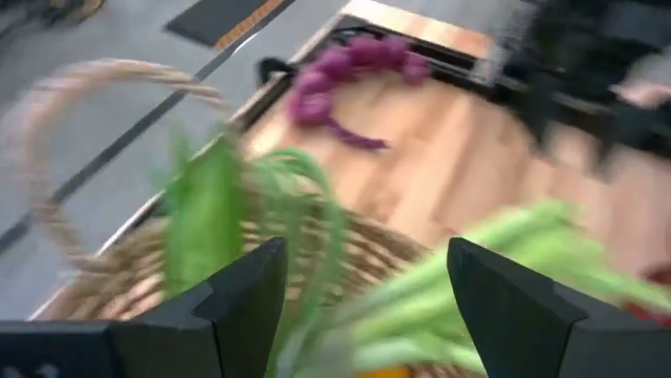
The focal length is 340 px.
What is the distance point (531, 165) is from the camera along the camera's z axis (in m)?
0.516

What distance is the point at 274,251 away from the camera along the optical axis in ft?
0.302

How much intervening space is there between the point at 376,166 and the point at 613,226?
334mm

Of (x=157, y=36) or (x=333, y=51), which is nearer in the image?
(x=333, y=51)

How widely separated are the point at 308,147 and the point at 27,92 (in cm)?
224.9

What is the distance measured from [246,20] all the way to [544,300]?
2569 mm

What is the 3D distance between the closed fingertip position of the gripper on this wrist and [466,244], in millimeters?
29

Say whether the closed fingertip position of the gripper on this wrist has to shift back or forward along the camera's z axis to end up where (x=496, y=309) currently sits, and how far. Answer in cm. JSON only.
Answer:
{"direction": "back", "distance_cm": 3.0}

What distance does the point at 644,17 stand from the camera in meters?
0.277

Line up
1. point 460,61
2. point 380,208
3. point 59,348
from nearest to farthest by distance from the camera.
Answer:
point 59,348, point 380,208, point 460,61

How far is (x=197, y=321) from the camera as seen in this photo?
0.057 meters

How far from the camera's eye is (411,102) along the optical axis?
0.589m

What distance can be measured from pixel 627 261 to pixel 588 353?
50.6 centimetres

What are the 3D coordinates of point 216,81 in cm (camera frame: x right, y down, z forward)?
(-70.8, -64.4, 196.3)

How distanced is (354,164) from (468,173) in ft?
0.559

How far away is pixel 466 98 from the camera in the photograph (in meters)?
0.594

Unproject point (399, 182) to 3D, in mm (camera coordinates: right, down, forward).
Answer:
(91, -15, 501)

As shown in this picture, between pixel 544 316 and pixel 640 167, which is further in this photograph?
pixel 640 167

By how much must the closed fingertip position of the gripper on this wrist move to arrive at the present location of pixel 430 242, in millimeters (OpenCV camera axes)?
(112, 47, 340)

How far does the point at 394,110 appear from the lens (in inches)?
22.77

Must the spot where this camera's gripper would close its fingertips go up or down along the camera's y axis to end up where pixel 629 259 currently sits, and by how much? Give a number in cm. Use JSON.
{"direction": "down", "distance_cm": 6.8}

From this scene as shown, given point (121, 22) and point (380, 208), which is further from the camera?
point (121, 22)

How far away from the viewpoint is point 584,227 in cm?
45.9

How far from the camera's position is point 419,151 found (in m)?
0.531

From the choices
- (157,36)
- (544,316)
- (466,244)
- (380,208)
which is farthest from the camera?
(157,36)

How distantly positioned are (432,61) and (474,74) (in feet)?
0.259

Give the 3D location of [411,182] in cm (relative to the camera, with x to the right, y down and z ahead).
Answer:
(10.8, -1.5, 50.1)
